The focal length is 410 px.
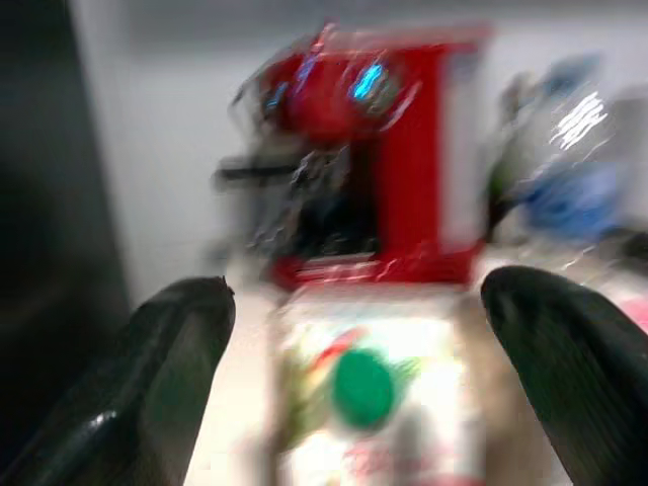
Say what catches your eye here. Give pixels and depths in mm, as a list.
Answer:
- green-capped carton (369, 390): 160 mm

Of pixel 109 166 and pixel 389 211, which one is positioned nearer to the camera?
pixel 389 211

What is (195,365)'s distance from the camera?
78mm

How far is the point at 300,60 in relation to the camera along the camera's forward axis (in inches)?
16.42

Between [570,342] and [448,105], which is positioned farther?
[448,105]

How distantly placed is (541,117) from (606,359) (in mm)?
272

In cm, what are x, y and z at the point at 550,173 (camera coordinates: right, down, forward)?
(15.4, -4.8, 28.0)

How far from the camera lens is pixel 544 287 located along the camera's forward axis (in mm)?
81

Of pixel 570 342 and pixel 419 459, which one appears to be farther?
pixel 419 459

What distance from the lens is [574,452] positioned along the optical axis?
70mm

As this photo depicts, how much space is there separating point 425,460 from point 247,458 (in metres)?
0.127

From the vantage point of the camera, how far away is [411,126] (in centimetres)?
43.3

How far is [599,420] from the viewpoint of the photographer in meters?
0.063

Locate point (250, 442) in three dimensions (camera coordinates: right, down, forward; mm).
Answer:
(-46, 123, 255)

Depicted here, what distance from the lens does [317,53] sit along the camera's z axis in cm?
41.1

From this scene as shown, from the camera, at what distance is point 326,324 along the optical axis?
0.169m

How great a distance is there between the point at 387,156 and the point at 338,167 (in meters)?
0.083
